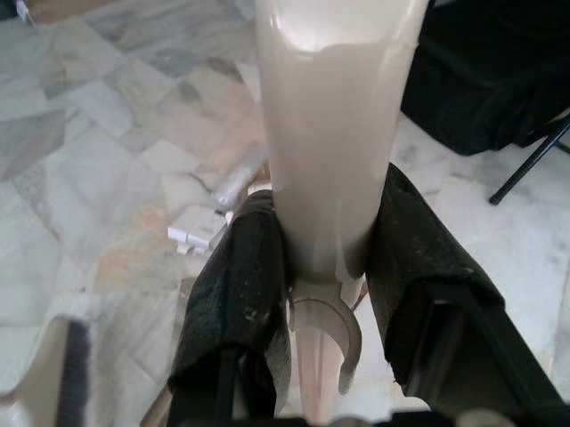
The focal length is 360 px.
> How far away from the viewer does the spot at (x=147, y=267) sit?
around 89.6 cm
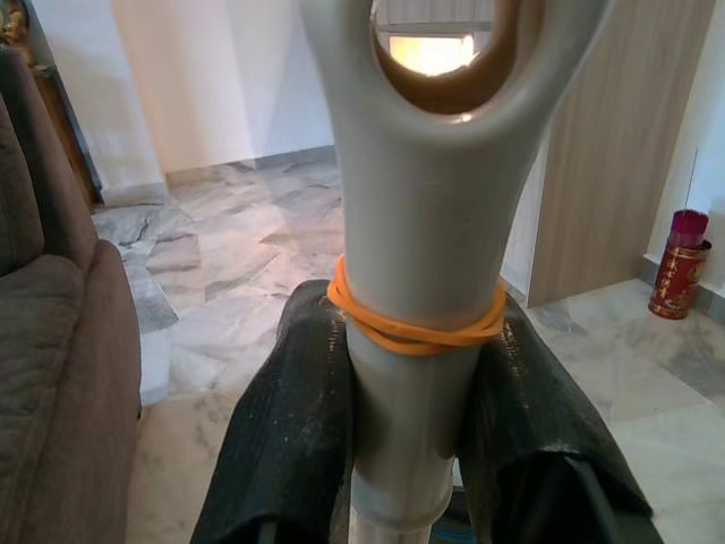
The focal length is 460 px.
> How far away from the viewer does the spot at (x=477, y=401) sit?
around 6.8 cm
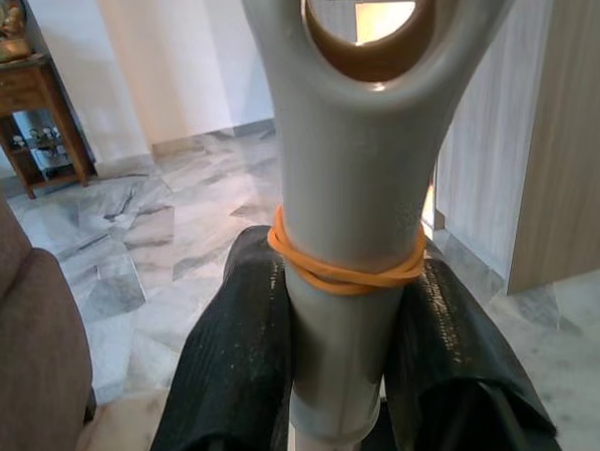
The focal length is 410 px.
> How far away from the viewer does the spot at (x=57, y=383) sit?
around 82.0 cm
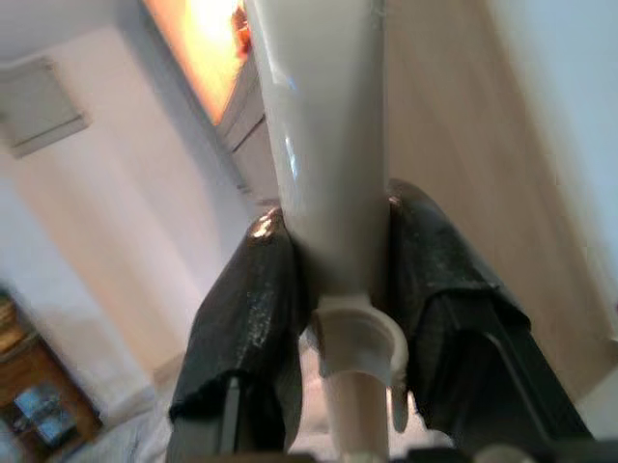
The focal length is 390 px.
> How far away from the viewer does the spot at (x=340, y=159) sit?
around 6.6 cm
